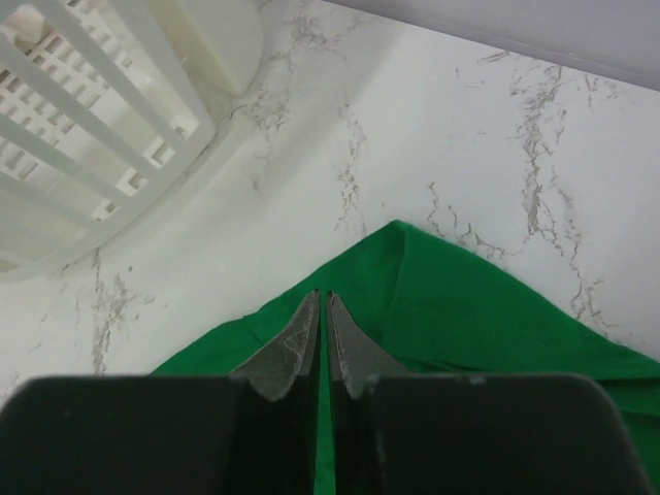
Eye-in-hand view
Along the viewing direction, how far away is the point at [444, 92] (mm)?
approximately 236 millimeters
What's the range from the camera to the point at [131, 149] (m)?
approximately 0.20 meters
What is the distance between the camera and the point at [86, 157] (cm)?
approximately 26 centimeters
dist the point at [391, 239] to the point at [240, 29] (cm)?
approximately 15 centimeters
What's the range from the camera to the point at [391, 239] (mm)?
approximately 209 millimeters
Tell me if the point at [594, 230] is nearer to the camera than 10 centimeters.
no
